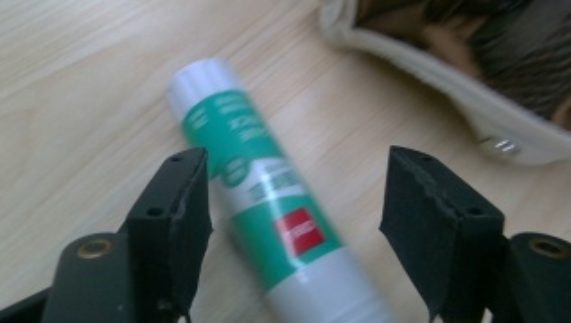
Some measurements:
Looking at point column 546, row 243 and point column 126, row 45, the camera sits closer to point column 546, row 243.
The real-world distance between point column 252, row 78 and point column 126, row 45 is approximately 2.2 in.
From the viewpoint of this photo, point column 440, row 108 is 6.1 in away.
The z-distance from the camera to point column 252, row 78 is 6.1 in.
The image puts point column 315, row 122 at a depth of 5.8 in.
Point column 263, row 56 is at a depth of 6.3 in.
